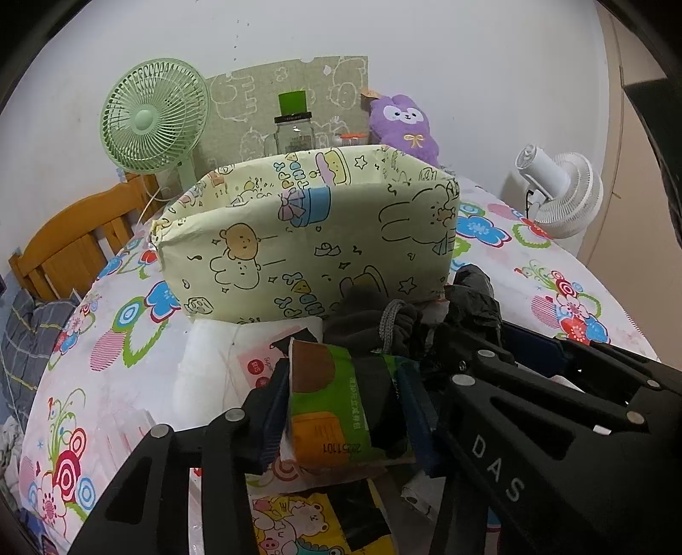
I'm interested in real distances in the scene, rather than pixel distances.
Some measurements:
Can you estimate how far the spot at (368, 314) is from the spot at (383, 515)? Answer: Around 4.1 inches.
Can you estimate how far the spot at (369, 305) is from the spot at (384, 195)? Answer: Around 2.5 inches.
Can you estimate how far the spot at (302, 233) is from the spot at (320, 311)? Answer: Around 2.4 inches.
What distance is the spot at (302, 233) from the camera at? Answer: Depth: 5.6 inches.
